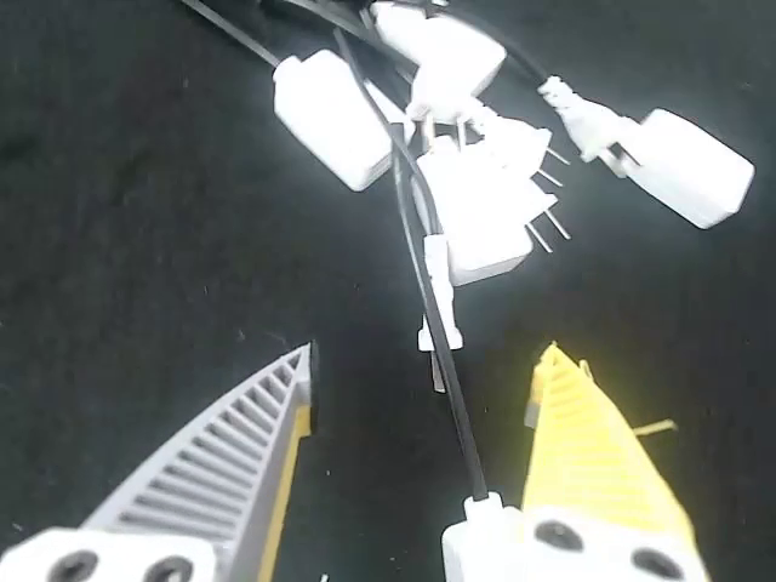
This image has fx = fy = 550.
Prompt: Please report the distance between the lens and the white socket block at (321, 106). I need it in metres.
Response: About 0.206 m

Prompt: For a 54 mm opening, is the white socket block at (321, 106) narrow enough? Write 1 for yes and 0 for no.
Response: 1

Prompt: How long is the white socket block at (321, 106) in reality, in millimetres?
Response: About 57 mm

